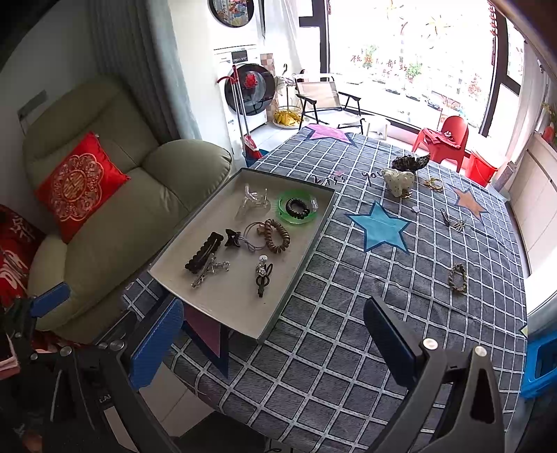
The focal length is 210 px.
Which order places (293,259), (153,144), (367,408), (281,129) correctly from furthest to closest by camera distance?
(281,129) → (153,144) → (293,259) → (367,408)

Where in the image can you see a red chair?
[445,139]

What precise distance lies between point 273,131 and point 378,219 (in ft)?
6.093

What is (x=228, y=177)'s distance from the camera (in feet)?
2.313

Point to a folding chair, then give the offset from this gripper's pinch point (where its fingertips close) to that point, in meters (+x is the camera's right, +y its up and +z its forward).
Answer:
(327,101), offset (0.467, 1.205, 1.403)

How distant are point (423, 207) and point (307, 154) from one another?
1.065 feet

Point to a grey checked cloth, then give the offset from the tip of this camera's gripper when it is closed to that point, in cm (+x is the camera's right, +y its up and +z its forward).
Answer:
(347, 313), offset (10.1, -6.7, 14.0)

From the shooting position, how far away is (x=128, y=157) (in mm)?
831

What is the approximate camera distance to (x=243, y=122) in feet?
4.344

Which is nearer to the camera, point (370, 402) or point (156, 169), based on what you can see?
point (370, 402)

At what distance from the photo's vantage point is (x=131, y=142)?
83.5 centimetres

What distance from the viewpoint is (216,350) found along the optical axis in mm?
250

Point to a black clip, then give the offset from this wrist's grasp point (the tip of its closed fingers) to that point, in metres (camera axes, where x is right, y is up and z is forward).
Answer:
(203, 252), offset (-0.117, 0.013, 0.218)

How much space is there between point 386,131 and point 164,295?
2.201 metres

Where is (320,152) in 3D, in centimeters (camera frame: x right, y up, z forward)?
(13.0, 23.3, 54.2)

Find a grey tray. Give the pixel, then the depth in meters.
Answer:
[293,277], 0.275 meters

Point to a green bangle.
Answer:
(297, 208)

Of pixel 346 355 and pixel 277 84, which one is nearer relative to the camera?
pixel 346 355

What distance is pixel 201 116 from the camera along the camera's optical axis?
3.285 ft

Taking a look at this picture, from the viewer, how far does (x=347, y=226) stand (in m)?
0.368

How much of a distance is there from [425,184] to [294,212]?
0.376 metres

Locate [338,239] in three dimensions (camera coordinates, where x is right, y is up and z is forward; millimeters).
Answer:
(111, -3, 351)

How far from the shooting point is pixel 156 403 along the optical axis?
1.937 feet
